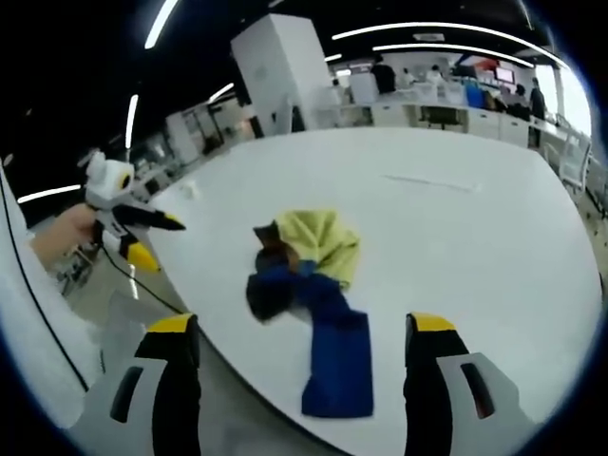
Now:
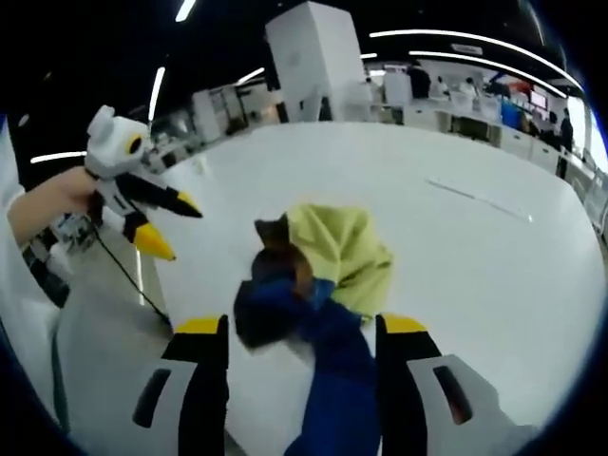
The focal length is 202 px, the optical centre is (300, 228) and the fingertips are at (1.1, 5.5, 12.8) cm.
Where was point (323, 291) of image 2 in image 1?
[308, 268]
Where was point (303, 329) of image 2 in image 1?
[299, 297]
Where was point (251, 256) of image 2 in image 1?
[253, 255]
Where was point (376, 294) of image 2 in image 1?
[348, 267]
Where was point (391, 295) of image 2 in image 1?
[359, 267]
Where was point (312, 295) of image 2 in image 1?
[301, 271]
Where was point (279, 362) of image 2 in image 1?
[285, 327]
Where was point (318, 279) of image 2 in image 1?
[303, 261]
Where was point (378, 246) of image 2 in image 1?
[346, 233]
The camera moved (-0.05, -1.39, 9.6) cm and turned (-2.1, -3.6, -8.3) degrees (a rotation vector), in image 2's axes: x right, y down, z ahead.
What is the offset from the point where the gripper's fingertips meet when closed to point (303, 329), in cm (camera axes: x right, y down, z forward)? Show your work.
Same point in image 1: (299, 297)
Lens distortion: too large to triangulate
Depth ≈ 17.6 cm
Right of the camera ≈ 0.3 cm
Down from the camera ≈ 9.6 cm
Offset = (right, down, depth) - fingertips = (0.3, 9.6, 17.6) - (1.1, 5.5, 12.8) = (-0.8, 4.1, 4.8) cm
If I closed now, would that point be between the fingertips? no
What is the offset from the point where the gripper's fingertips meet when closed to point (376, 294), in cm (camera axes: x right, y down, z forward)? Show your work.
Same point in image 1: (348, 267)
Lens distortion: too large to triangulate
Depth ≈ 22.0 cm
Right of the camera ≈ 9.1 cm
Down from the camera ≈ 7.9 cm
Offset = (right, down, depth) - fingertips = (9.1, 7.9, 22.0) - (1.1, 5.5, 12.8) = (8.0, 2.4, 9.2) cm
If I closed now, would that point be between the fingertips? no
